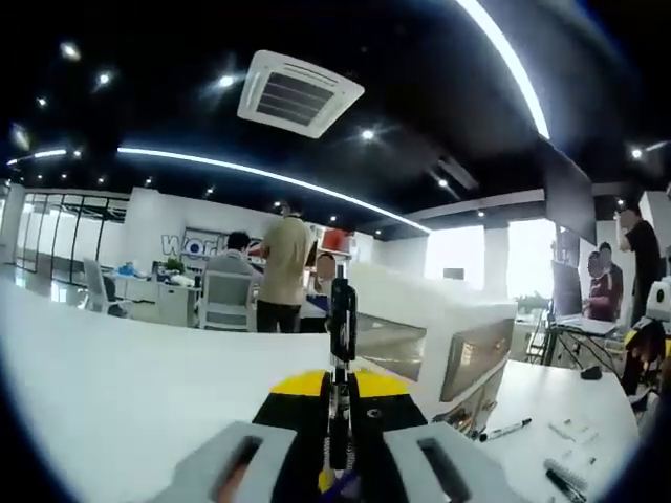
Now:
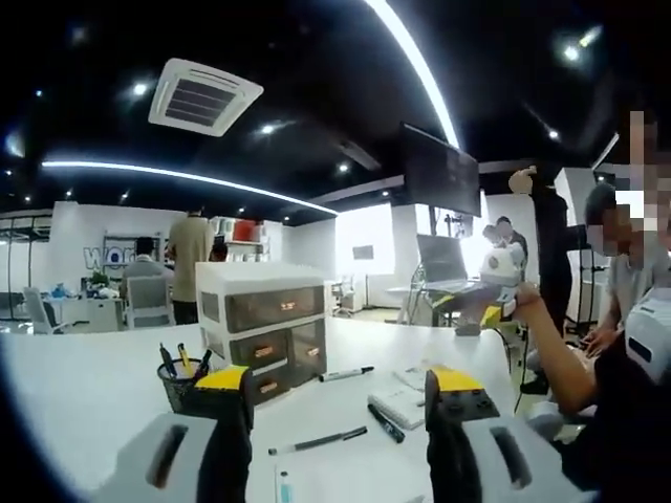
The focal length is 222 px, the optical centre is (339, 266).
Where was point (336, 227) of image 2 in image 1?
[427, 246]
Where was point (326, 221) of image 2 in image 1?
[418, 239]
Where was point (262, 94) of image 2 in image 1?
[363, 96]
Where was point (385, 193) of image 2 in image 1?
[481, 214]
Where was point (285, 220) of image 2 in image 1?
[377, 234]
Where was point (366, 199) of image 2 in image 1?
[459, 219]
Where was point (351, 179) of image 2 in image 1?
[447, 197]
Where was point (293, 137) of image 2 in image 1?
[391, 146]
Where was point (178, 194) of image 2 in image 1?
[268, 195]
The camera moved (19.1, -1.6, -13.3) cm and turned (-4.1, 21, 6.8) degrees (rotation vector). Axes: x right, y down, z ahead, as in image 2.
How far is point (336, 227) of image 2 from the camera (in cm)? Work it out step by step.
Match in image 1: (427, 246)
Lens distortion: small
Corrected for the turn = (427, 246) rotated by (4.1, -21, -6.8) degrees = (338, 227)
Parallax in x = 338 - 336 = 2 px, too small to triangulate
Depth ≈ 568.7 cm
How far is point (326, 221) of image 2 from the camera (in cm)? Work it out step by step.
Match in image 1: (418, 239)
Lens distortion: small
Corrected for the turn = (418, 239) rotated by (4.1, -21, -6.8) degrees = (330, 220)
Parallax in x = 330 - 326 = 4 px, too small to triangulate
Depth ≈ 579.7 cm
